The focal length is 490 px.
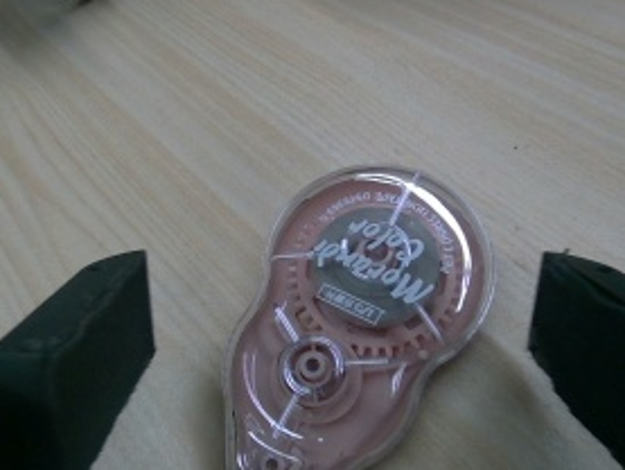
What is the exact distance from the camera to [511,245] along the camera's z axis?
0.406ft

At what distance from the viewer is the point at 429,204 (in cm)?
11.8

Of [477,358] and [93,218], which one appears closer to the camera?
[477,358]

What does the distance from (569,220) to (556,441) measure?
0.05 metres

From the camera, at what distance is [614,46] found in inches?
6.02

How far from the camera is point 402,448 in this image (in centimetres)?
10.4

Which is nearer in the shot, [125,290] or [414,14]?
[125,290]

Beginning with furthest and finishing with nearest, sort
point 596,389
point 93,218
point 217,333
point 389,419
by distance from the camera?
point 93,218
point 217,333
point 389,419
point 596,389

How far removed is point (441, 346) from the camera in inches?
4.13

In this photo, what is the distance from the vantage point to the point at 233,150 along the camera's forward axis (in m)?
0.15

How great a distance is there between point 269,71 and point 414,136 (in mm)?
55

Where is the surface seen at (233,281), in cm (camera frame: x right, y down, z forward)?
(-2.1, 1.2, 12.7)

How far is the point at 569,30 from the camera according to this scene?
0.16 m

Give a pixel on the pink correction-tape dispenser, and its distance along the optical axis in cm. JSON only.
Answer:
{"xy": [353, 340], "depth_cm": 10.4}

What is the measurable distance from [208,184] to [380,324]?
0.07 m

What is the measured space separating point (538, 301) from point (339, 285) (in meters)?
0.04

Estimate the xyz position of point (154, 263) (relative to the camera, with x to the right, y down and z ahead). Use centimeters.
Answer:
(-4.3, 0.8, 13.2)

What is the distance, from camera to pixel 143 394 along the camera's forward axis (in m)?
0.12
